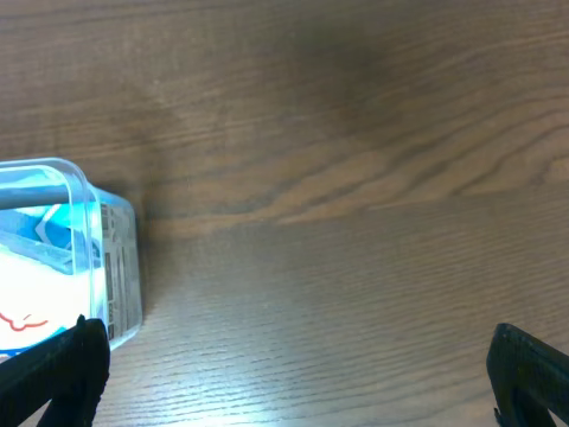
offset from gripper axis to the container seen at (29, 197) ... left: 19.1 centimetres, down: 3.1 centimetres
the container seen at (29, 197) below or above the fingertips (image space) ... above
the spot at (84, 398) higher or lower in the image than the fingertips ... lower
